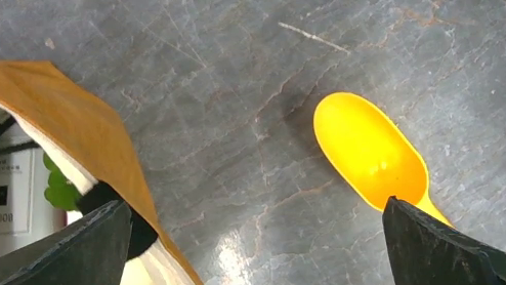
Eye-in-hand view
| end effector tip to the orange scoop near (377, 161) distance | 0.265 m |
